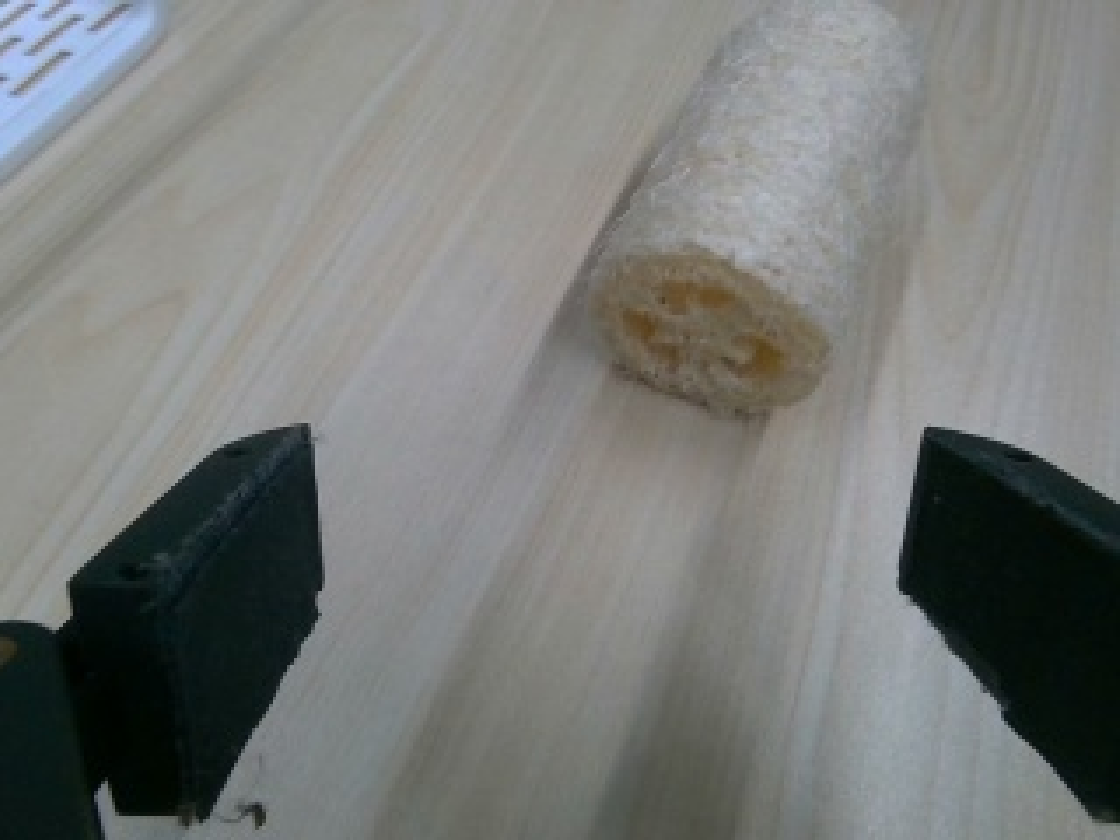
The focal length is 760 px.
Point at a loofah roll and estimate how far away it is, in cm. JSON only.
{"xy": [729, 264], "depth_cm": 12.3}
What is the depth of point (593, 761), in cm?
12.9
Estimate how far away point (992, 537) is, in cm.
8.0
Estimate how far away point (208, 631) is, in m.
0.069
